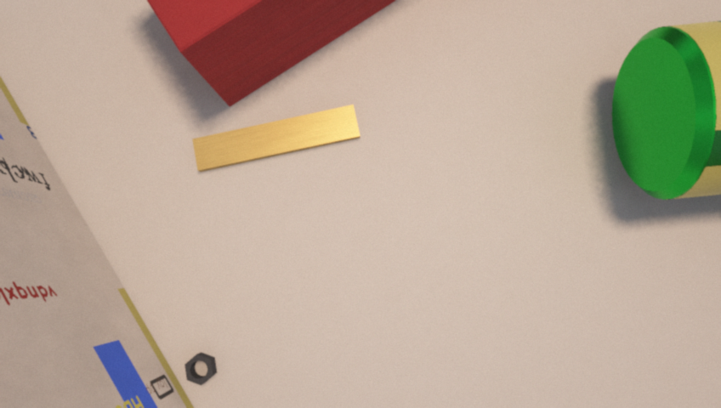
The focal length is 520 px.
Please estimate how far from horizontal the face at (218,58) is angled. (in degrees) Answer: 90°.
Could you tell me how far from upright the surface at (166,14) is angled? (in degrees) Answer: 90°.
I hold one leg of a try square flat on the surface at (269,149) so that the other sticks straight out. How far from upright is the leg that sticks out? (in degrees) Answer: 0°.
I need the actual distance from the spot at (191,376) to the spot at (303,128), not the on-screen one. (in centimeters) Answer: 13.3 centimetres.
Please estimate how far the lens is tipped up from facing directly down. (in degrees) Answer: 8°.
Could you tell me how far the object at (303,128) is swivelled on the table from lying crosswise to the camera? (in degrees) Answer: 12°.
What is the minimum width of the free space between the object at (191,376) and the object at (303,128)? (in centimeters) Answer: 9.1 centimetres.
